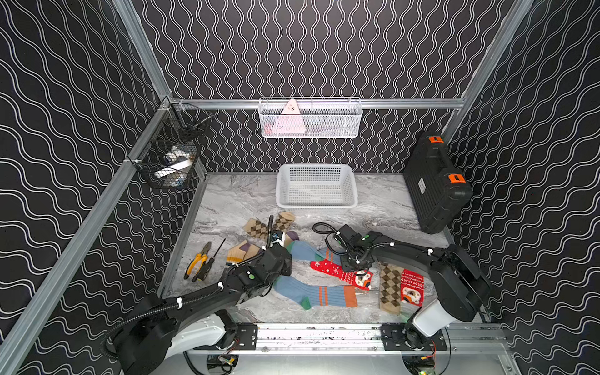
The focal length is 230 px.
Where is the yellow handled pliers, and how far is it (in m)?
(195, 267), 0.910 m
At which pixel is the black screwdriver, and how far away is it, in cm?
(204, 271), 87.8 cm
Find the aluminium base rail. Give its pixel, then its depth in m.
(252, 340), 0.747 m
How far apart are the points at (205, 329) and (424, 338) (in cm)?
58.6
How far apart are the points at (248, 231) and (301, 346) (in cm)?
47.9
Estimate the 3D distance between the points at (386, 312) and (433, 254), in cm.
41.2
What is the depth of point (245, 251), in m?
0.929
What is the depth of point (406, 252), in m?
0.552
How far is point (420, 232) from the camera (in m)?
1.005
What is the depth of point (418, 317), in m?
0.630
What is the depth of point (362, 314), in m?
0.807
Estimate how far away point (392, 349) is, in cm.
73.9
